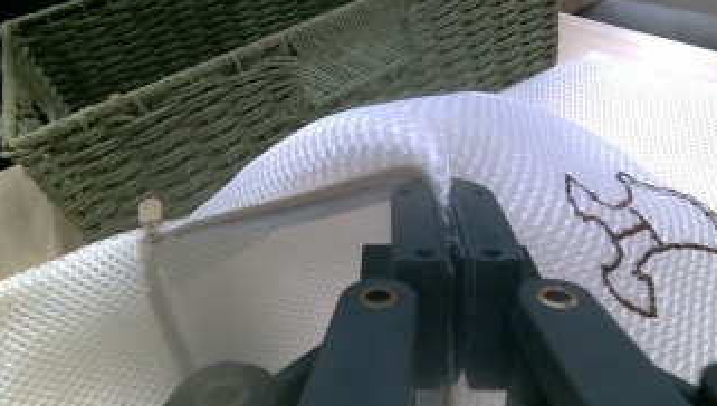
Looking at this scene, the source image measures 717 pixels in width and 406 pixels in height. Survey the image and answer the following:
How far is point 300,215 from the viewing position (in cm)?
15.9

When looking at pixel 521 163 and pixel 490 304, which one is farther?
pixel 521 163

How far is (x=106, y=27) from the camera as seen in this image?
447 mm

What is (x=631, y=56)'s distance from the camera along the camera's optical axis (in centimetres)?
40.5

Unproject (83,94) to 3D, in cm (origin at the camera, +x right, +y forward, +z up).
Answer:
(-25.2, 46.2, 10.0)

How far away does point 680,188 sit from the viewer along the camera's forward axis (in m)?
0.271

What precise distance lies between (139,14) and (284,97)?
0.248m

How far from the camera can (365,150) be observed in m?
0.153

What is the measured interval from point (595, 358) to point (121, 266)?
0.486ft

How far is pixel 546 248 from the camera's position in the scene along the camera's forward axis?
0.159 metres

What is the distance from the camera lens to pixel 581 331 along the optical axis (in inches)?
2.45

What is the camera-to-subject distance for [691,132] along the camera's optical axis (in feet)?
0.988

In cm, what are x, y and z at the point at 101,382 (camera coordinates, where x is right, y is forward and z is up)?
(-7.4, 14.8, -5.2)

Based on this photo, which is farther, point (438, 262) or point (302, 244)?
point (302, 244)

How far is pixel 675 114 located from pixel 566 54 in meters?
0.132

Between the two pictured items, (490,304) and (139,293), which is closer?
(490,304)

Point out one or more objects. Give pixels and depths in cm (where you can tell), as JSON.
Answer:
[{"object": "mesh bag", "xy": [637, 146]}, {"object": "basket", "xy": [123, 132], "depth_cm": 26.0}]

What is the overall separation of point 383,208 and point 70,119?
0.595ft
